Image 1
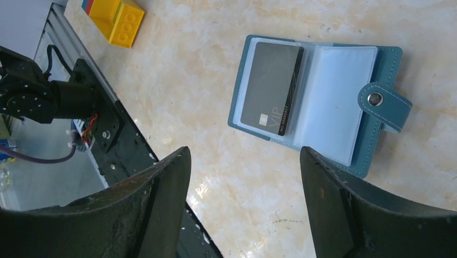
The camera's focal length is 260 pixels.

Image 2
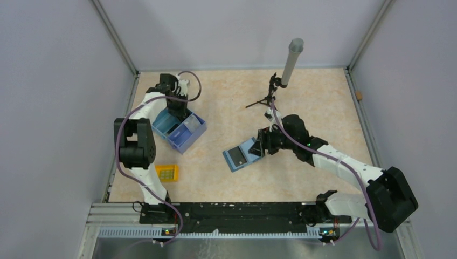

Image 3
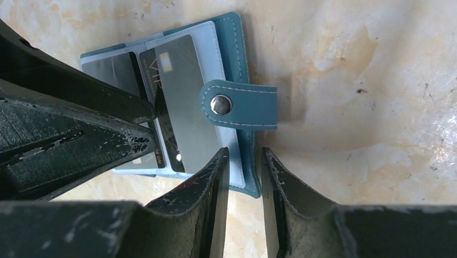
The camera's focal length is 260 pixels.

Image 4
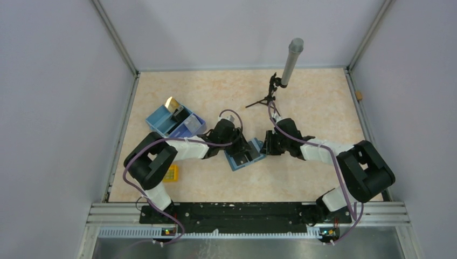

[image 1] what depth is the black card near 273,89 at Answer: 25.3cm from the camera.
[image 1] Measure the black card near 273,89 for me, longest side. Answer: 8.5cm or so.
